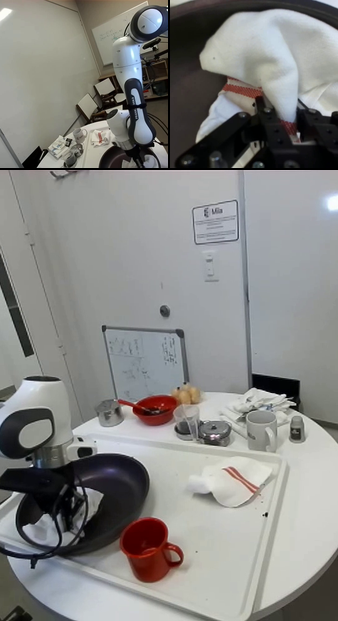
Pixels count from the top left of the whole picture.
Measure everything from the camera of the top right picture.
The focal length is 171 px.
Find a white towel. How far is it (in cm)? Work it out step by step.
Position in the image: (268, 46)
Edge pixels: (270, 10), (292, 122)
Apparent span = √((292 − 270)² + (122 − 10)²) = 114 px
Real span ≈ 8.9 cm
Distance from the camera = focal length × real span ÷ apparent span = 171 × 8.9 ÷ 114 = 13.4 cm
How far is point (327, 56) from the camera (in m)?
0.133
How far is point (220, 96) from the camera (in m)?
0.167
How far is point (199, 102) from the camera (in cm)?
17.2
